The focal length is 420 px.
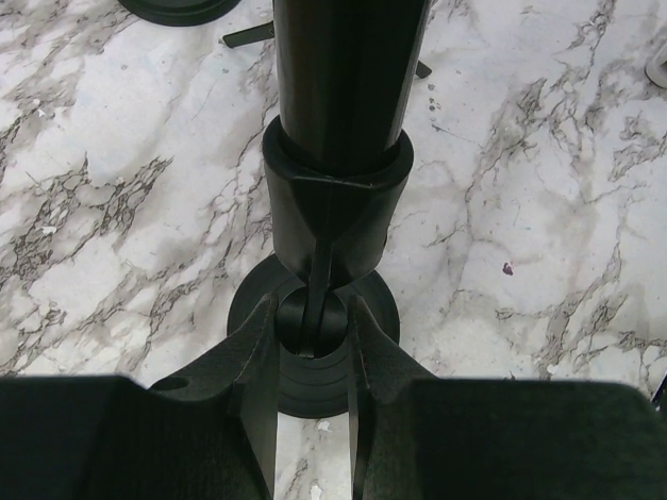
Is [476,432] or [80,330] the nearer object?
[476,432]

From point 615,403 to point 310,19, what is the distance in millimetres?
85

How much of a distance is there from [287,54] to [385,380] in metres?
0.074

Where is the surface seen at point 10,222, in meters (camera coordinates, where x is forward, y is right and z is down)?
(0.274, -0.215, -0.018)

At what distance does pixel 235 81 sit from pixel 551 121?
256 millimetres

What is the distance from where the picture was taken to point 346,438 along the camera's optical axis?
26.9cm

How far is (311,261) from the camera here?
0.132 meters

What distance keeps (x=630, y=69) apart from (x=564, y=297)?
8.63 inches

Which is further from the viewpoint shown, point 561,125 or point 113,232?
point 561,125

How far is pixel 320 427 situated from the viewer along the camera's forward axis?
0.269 meters

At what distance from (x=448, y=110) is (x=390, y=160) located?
0.243m

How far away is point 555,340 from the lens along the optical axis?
0.984 feet

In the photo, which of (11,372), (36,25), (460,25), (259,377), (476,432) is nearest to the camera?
(476,432)

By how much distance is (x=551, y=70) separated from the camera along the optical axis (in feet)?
1.154

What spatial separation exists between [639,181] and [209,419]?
0.397 m

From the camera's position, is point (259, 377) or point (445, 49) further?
point (445, 49)

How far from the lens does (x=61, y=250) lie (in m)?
0.274

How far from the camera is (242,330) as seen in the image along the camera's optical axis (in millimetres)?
109

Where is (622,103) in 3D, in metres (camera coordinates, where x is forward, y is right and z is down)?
(0.353, 0.248, -0.125)

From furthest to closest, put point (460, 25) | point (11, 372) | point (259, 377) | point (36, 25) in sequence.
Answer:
1. point (460, 25)
2. point (36, 25)
3. point (11, 372)
4. point (259, 377)

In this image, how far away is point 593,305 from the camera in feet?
1.015

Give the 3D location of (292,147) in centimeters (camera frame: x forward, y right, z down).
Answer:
(11.4, -1.1, -2.8)

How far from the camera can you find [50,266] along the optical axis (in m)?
0.272
